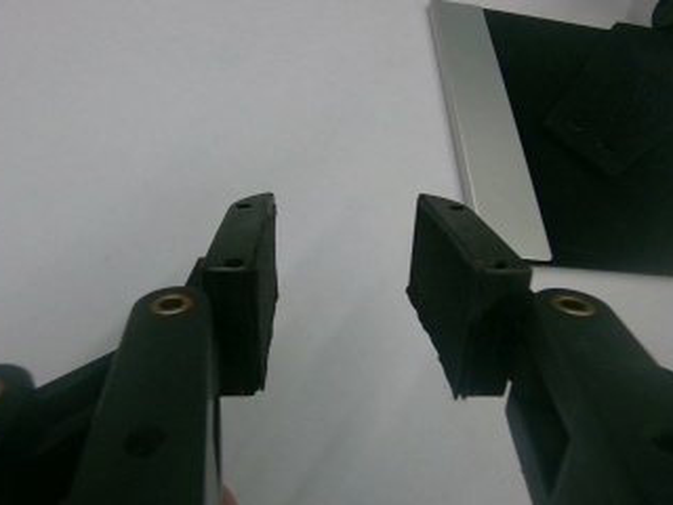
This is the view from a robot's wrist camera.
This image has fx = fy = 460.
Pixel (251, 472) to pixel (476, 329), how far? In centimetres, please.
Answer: My estimate is 8.0 centimetres.
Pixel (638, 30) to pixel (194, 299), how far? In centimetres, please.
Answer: My estimate is 31.3 centimetres.
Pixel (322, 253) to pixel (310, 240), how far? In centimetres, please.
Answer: My estimate is 0.7 centimetres.
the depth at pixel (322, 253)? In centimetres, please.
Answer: 16.6 centimetres.
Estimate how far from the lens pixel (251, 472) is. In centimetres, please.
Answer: I'd say 12.6 centimetres.
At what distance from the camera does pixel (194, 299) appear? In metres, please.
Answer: The depth is 0.076 metres.
